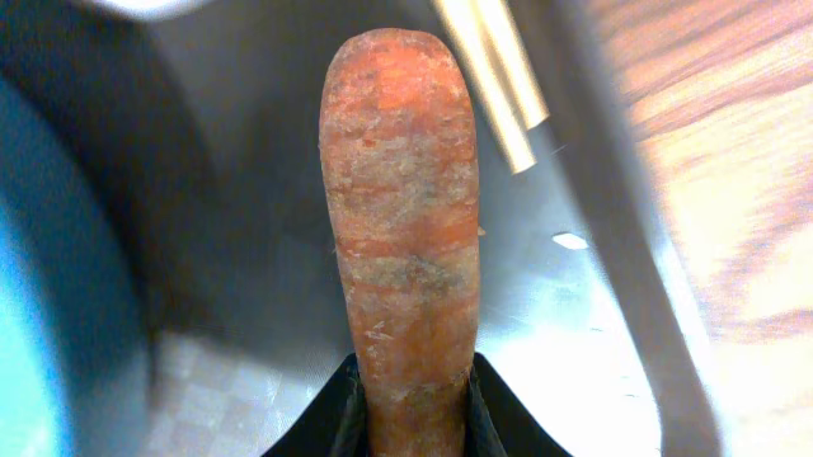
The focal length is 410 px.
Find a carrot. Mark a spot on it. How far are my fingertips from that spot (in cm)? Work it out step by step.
Where the fingertips would meet: at (405, 375), depth ≈ 9.5 cm
Carrot: at (396, 121), depth ≈ 7.1 cm
Ahead = object depth − fingertip depth = 7.1 − 9.5 = -2.4 cm
Right of the fingertips ≈ -0.1 cm
Down from the fingertips ≈ -5.2 cm
Straight-line distance = √(ahead² + right² + down²) = √((-2.4)² + (-0.1)² + (-5.2)²) = 5.7 cm
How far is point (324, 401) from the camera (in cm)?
6.9
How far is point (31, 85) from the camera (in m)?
0.11
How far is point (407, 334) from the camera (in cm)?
7.7
